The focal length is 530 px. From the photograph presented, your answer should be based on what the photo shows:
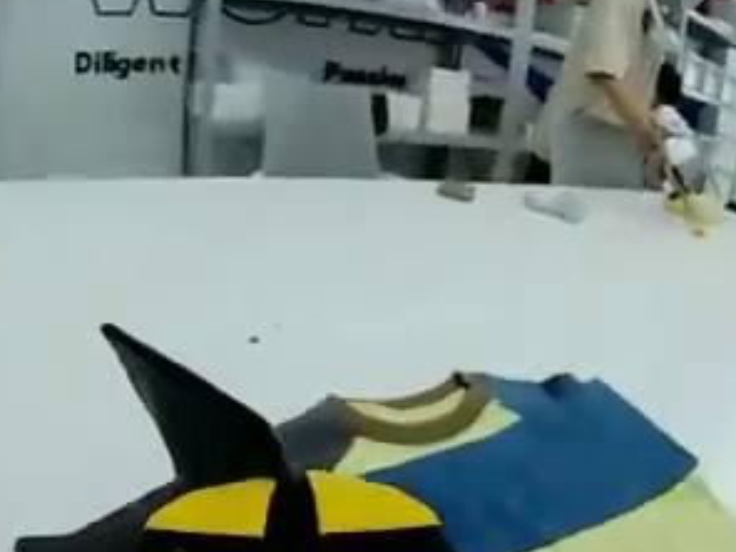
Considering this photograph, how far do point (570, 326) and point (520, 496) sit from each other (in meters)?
0.304

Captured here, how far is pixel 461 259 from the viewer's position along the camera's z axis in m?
0.738

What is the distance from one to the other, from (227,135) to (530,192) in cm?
123.7

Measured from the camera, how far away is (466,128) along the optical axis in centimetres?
249.9

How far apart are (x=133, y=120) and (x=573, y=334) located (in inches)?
91.54

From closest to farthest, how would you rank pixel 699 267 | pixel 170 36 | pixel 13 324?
pixel 13 324 < pixel 699 267 < pixel 170 36

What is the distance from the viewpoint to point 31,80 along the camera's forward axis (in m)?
1.960

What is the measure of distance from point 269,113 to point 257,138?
14.0 centimetres

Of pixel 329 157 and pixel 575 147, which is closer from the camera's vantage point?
pixel 575 147

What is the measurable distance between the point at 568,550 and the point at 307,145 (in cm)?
176.9

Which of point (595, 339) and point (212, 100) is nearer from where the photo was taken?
point (595, 339)

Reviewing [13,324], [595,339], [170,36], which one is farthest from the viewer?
[170,36]

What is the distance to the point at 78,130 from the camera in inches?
85.05

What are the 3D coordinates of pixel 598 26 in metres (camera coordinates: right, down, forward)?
(0.701, -0.711, 1.323)

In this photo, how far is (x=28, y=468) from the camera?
0.879 feet

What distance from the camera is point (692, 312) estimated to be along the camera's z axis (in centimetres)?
66.9

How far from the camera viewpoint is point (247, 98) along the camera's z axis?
1.867m

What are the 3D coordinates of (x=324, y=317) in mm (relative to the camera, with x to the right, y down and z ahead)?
(-43, 41, 530)

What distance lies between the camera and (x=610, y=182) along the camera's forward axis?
1.496m

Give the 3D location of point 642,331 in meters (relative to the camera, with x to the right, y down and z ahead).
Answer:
(0.342, 0.072, 0.587)

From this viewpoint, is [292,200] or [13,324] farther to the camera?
[292,200]

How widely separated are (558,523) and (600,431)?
0.117 metres

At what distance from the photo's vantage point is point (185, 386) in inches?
4.89
